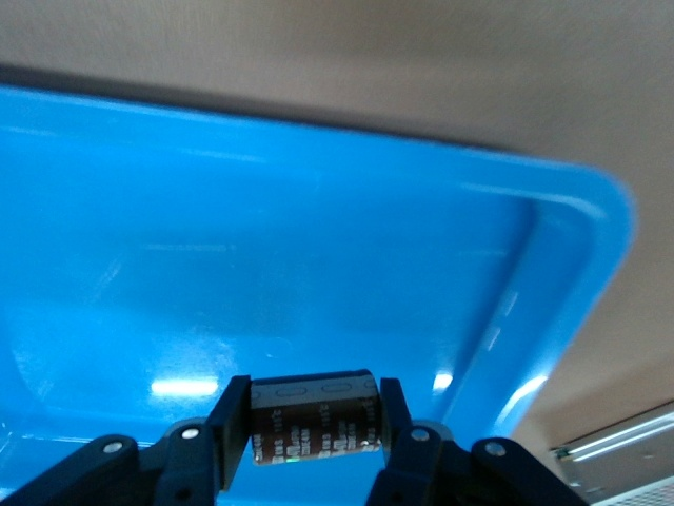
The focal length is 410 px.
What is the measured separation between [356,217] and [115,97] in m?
0.108

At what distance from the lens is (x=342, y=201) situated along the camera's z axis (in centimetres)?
18.1

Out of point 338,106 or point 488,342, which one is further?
point 488,342

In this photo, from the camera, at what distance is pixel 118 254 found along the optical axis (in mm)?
193

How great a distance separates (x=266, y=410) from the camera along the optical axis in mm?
139

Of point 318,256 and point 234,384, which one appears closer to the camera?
point 234,384

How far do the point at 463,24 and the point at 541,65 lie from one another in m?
0.035

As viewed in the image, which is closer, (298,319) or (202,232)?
(202,232)

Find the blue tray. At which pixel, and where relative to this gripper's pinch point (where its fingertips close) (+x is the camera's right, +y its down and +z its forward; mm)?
(316,211), offset (0, -83, 19)

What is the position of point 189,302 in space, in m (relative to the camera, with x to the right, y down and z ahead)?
(-0.078, 0.023, 0.210)

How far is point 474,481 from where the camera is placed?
0.103m

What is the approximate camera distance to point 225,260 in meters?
0.197

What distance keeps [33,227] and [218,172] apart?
91mm

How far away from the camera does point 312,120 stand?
0.163 metres

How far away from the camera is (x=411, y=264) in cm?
20.1

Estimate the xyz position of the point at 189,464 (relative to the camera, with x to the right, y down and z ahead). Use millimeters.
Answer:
(-36, 49, 96)

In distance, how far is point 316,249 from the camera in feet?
0.639

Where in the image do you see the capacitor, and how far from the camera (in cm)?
(314, 413), 14.0 cm

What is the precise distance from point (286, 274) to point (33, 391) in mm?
181
